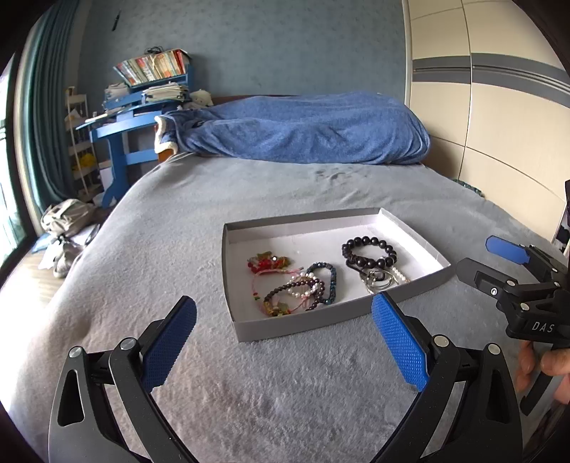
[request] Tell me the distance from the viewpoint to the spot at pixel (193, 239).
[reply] roughly 35.1 cm
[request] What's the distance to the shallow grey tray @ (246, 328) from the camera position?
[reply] roughly 18.0 cm
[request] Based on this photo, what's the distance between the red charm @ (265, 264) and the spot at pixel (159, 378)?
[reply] roughly 22.7 cm
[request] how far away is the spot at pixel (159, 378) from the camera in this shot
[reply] roughly 6.2 cm
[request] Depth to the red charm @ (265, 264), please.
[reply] roughly 28.7 cm
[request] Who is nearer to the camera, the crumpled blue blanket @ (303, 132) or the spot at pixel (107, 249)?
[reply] the spot at pixel (107, 249)
